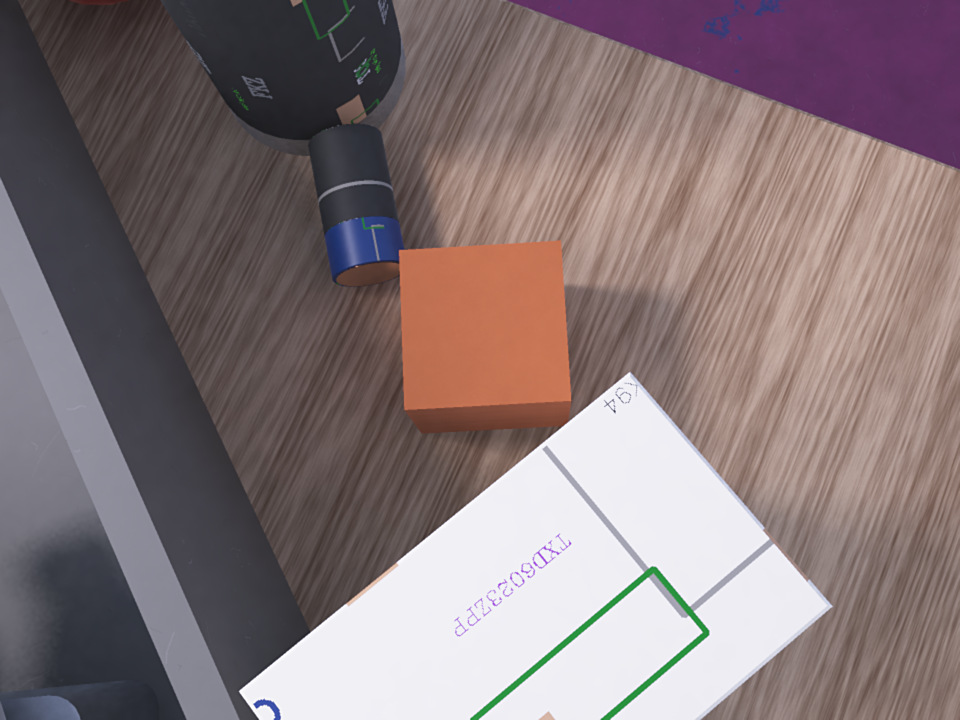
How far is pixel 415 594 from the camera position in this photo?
22.0 centimetres

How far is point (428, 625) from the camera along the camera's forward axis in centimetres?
21.8

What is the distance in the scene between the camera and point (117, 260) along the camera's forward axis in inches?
14.77

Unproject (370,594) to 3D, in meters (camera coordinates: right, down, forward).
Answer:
(-0.021, 0.045, 0.220)

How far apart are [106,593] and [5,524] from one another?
43mm

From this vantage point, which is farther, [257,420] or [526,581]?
[257,420]

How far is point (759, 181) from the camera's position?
1.324ft

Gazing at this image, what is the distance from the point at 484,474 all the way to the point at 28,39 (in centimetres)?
22.7

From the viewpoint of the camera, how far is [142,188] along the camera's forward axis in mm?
415

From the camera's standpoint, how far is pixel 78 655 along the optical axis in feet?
1.244

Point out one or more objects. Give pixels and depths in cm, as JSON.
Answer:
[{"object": "battery", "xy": [356, 204], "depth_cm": 38.2}]

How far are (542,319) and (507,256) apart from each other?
23mm

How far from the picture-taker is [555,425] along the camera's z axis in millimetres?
387

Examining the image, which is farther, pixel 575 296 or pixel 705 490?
pixel 575 296

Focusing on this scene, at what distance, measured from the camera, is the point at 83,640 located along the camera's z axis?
0.380 meters

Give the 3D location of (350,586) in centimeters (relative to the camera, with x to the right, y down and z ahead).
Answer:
(-4.3, 7.5, 38.2)

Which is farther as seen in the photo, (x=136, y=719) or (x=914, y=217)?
(x=914, y=217)

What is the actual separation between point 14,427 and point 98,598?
67mm
